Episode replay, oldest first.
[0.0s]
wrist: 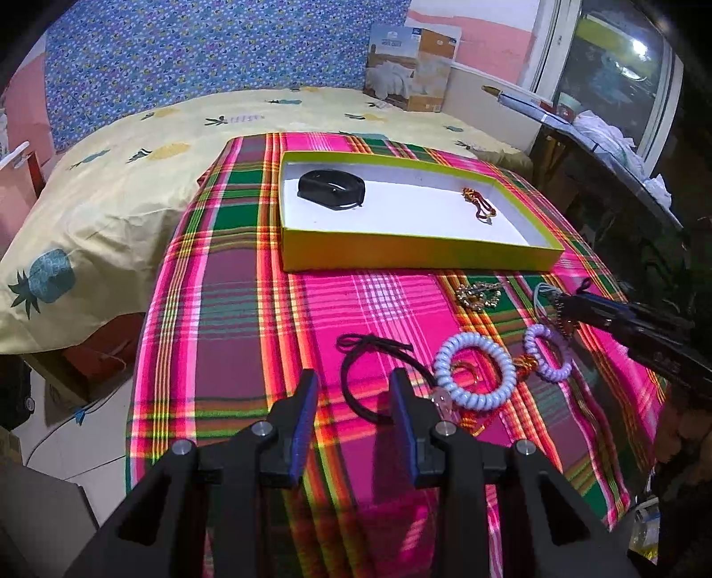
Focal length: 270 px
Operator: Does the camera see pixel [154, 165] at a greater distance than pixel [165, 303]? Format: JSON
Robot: {"result": true}
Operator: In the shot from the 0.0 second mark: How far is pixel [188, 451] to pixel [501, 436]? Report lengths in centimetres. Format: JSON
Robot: {"result_cm": 15.2}
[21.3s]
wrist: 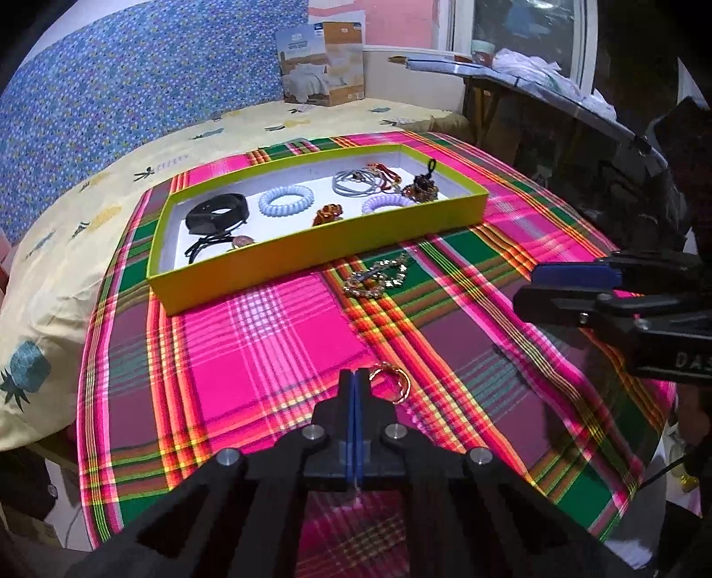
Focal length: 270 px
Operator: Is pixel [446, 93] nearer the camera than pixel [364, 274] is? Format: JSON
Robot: {"result": false}
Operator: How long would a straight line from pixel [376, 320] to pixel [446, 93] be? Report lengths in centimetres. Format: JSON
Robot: {"result_cm": 143.3}
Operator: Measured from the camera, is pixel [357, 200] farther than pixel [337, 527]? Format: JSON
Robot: {"result": true}
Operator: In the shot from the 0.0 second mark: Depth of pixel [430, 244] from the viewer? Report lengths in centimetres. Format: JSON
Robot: {"result_cm": 18.1}
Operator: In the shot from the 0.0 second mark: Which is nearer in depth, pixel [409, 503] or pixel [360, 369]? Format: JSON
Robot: {"result": "pixel [409, 503]"}
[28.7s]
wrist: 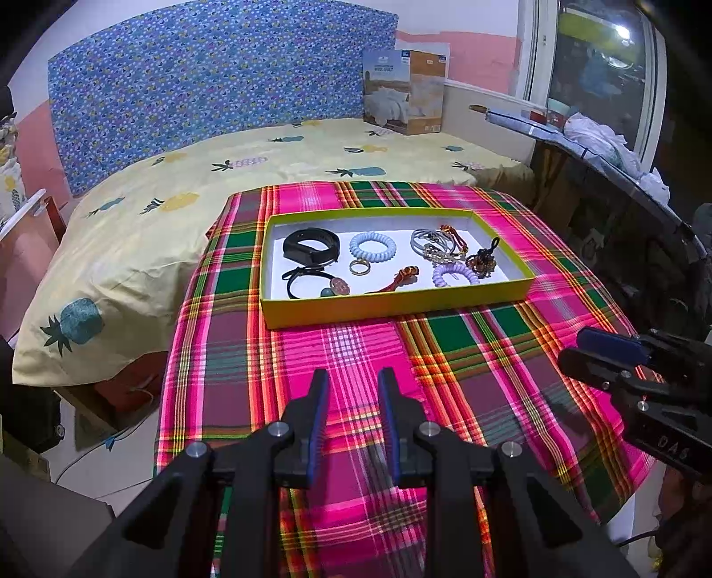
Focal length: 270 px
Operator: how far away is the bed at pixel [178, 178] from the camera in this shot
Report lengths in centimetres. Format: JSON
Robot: {"result_cm": 70.8}
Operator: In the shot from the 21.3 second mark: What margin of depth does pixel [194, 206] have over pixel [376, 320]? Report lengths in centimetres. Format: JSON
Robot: {"result_cm": 8.2}
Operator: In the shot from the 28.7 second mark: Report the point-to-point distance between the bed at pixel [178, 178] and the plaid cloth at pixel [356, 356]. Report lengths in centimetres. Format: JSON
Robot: {"result_cm": 89.5}
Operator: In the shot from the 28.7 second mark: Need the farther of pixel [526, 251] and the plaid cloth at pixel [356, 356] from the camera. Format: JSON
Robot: {"result": "pixel [526, 251]"}
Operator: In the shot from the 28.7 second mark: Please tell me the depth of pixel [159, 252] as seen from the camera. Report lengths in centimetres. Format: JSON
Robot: {"result_cm": 41.9}
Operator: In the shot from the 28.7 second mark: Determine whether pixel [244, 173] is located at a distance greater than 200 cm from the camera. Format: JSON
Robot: {"result": false}
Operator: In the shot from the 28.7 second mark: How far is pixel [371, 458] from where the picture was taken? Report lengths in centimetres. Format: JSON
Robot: {"result_cm": 15.8}
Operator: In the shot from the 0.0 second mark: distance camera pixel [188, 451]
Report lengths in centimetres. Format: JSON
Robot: {"result_cm": 6.1}
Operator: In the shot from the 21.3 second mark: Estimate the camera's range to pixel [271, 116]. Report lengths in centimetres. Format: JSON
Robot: {"result_cm": 101.4}
